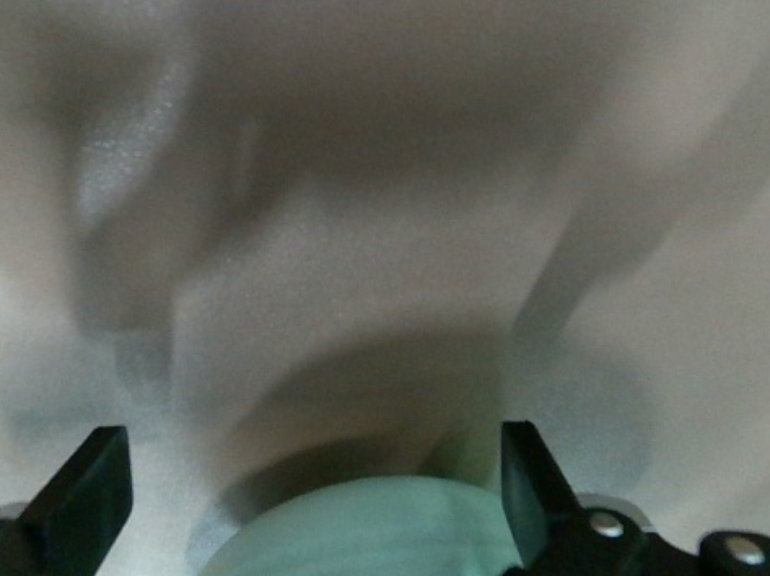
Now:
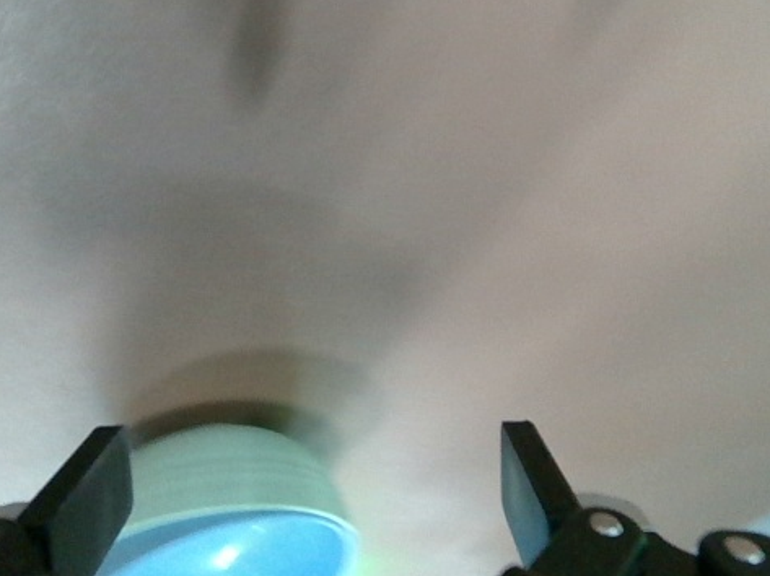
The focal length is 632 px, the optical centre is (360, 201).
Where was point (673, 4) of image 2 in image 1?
out of view
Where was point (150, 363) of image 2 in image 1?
[255, 372]
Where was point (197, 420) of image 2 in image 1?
[348, 479]
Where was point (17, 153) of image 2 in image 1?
out of view
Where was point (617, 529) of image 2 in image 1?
on the gripper
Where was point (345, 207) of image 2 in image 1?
out of view
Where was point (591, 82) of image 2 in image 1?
out of view
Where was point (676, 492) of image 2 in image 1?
out of view
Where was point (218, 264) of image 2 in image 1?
[357, 134]
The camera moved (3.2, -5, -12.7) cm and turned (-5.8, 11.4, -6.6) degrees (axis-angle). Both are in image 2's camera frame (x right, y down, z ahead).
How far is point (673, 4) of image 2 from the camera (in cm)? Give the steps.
In image 1: out of view, so can't triangulate
Depth ≈ 19.7 cm
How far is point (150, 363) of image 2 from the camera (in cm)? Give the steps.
In image 1: (255, 372)
Lens distortion: small
Without the rotation = (255, 372) rotated by (5.8, -11.4, 6.6) degrees = (107, 292)
Parallax in y = 292 - 363 = -71 px
Pixels from centre = 292 - 201 = 91 px
Depth = (focal length · move down - pixels from centre · move ahead) / parallax = (632 · (-5) - 91 · (-12.7)) / (-71) = (-3160 - (-1155.7)) / (-71) = -2004.3 / (-71) = 28.2 cm
